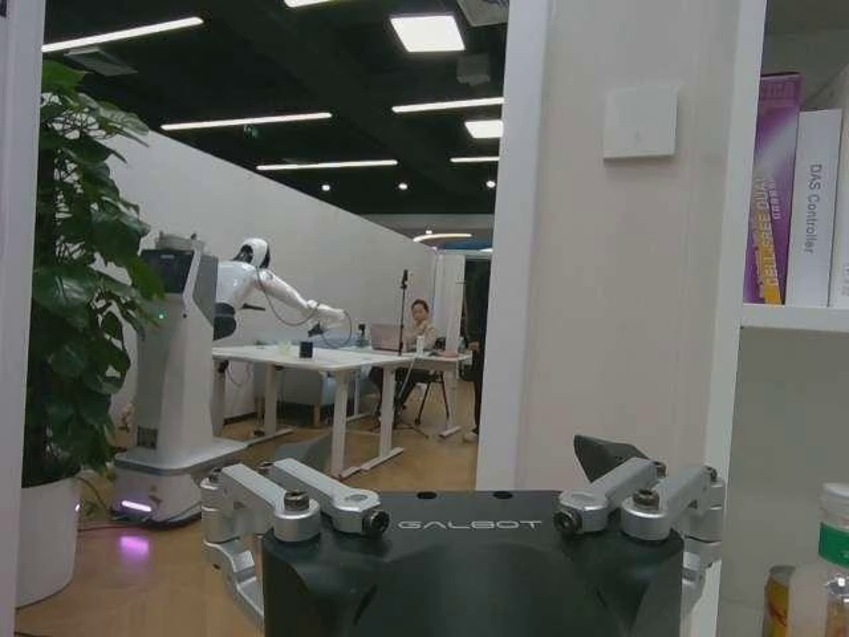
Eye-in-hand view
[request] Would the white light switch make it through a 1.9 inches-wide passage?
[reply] Nope.
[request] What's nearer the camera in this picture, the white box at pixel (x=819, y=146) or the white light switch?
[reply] The white box.
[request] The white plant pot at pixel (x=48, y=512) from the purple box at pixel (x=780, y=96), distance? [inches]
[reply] 88.4 inches.
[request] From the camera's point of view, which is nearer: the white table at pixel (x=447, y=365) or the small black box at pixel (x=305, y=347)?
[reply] The small black box.
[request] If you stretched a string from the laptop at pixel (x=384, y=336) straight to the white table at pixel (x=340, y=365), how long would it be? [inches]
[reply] 57.4 inches.
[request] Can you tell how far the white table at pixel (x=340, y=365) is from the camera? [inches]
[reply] 124.4 inches.
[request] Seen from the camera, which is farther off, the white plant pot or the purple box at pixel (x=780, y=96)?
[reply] The white plant pot.
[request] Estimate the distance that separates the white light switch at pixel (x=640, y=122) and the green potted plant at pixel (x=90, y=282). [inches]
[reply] 66.4 inches.
